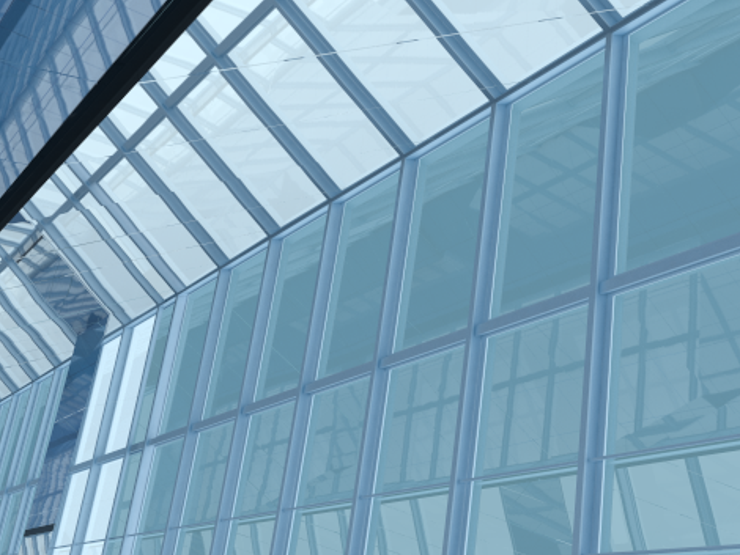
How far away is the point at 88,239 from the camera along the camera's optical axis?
47.4 ft

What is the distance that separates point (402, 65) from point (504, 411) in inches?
1179

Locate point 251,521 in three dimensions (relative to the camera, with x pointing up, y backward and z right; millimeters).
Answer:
(-5859, -35524, -2958)

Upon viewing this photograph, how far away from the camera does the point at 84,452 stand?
2159cm

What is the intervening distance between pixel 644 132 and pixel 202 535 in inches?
842

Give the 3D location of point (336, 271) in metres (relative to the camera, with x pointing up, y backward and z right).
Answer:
(0.28, -39.83, -0.98)

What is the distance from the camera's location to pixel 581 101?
154ft

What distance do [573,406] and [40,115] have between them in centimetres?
3356

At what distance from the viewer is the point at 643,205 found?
152ft

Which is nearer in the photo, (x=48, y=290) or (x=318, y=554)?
(x=48, y=290)

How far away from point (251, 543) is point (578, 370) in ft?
39.7

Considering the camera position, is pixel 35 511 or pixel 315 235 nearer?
pixel 35 511

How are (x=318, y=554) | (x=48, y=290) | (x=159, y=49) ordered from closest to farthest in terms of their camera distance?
1. (x=159, y=49)
2. (x=48, y=290)
3. (x=318, y=554)

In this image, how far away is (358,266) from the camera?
3997cm

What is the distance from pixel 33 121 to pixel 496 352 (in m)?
31.7

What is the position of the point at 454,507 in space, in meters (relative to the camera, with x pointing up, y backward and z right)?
(-1.92, -12.31, 0.74)

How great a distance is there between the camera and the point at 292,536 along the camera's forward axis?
35.1 metres

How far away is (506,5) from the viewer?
9.63m

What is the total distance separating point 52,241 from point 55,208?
5.73ft

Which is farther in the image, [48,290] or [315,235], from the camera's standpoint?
[315,235]

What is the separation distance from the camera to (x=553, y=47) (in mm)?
11630

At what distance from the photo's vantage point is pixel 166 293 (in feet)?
70.6

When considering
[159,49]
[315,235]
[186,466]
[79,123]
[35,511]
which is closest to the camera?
[159,49]
